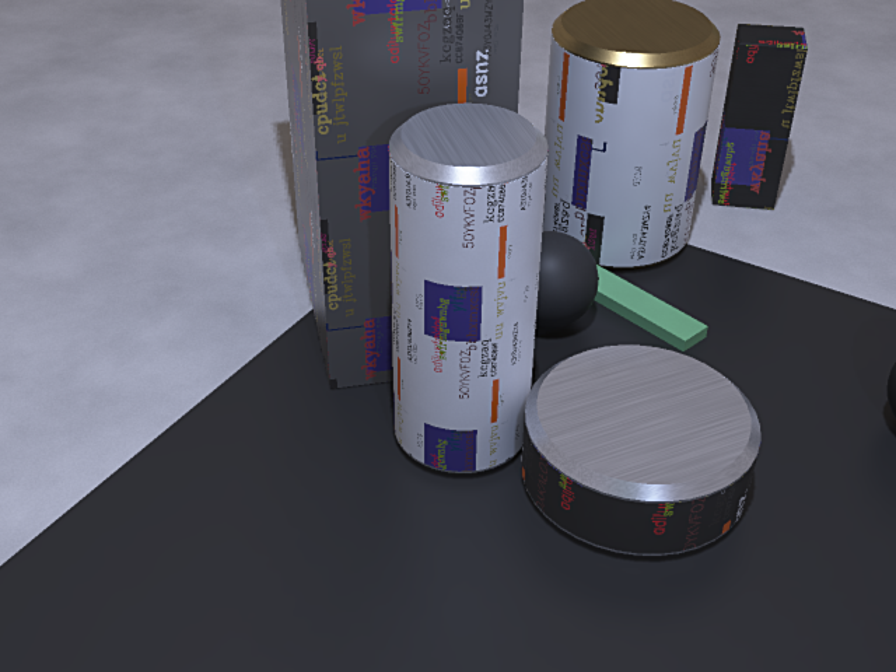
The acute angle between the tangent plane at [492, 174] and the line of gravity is 45 degrees.
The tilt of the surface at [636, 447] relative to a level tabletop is 0 degrees.
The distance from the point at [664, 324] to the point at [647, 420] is 10.4 centimeters.
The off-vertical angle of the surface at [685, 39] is 90 degrees.
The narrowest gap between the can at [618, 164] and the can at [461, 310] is 10.5 centimeters.
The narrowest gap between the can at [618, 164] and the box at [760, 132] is 2.4 centimeters.
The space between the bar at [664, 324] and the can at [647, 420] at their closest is 4.3 centimeters.
